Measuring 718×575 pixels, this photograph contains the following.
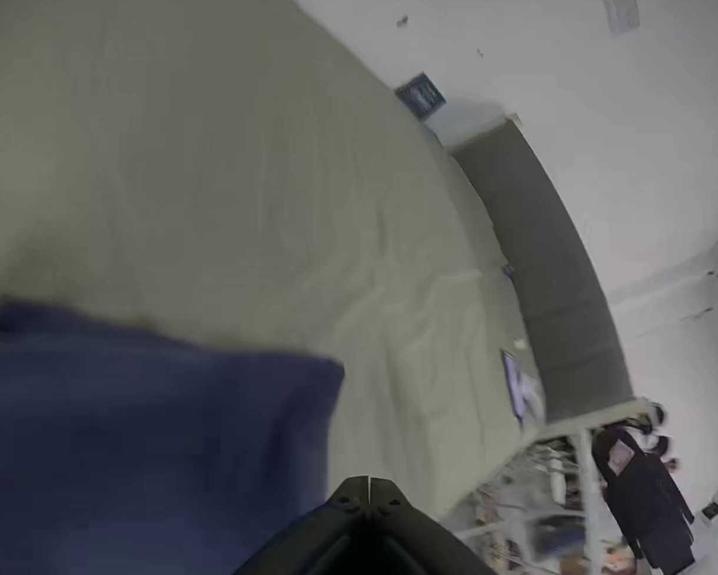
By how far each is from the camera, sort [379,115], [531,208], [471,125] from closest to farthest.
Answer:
1. [379,115]
2. [531,208]
3. [471,125]

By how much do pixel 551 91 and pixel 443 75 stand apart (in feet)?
1.695

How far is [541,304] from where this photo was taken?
3.021 feet

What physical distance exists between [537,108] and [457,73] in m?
0.441

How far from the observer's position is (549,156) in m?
1.466

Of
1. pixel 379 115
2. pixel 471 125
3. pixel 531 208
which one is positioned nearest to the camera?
pixel 379 115

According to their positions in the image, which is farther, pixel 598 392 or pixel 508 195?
pixel 508 195

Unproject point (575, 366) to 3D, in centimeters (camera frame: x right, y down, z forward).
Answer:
(63.2, 21.0, 81.9)

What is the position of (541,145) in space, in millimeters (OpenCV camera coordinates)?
(896, -754, 1450)

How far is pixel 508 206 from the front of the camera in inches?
41.27

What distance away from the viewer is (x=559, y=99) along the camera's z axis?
1.210 metres

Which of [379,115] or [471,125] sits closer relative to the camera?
[379,115]

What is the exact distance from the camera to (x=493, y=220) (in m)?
1.062

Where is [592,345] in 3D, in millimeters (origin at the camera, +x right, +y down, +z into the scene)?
(685, 146, 812)

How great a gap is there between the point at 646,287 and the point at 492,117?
5.699ft

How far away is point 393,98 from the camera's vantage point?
2.956 ft

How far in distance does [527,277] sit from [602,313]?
0.857 ft

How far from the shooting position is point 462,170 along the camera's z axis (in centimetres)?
116.8

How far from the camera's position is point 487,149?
45.45 inches

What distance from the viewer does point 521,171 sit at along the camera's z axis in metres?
1.061

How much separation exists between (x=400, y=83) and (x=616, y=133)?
120.5 centimetres

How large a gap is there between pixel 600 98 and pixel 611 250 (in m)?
0.985
